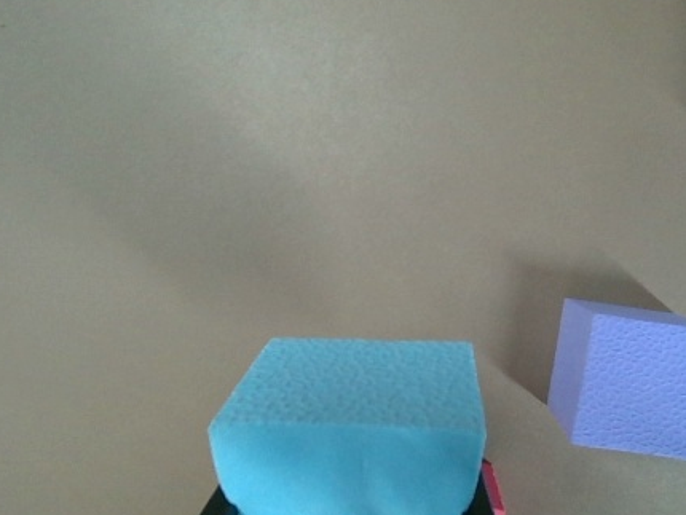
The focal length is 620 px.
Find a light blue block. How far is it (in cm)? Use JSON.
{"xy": [346, 442], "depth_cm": 13.4}
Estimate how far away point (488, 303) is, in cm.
33.3
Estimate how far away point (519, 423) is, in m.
0.34
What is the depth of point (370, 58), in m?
0.32
